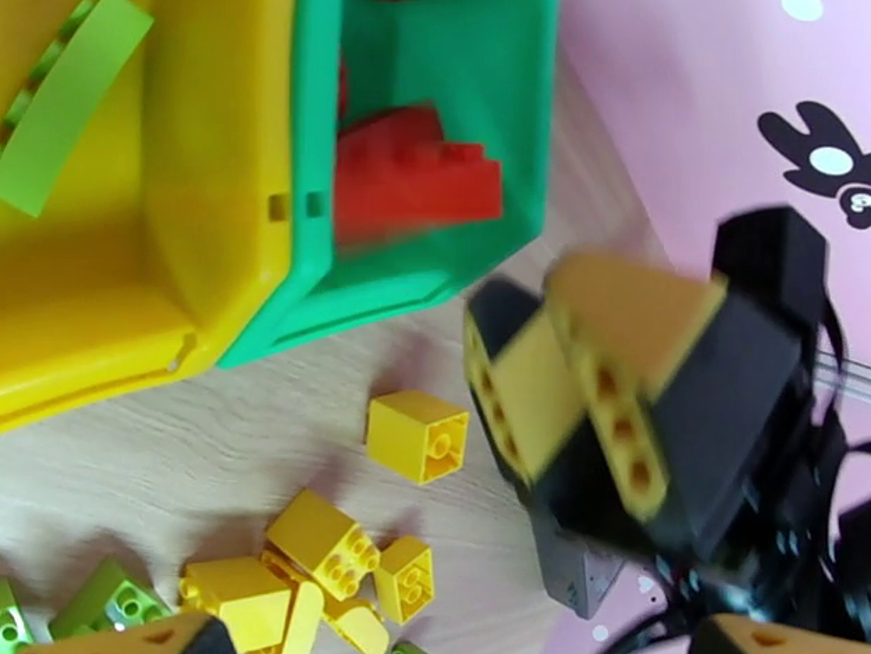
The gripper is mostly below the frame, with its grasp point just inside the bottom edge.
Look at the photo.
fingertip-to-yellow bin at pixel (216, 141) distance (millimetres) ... 131
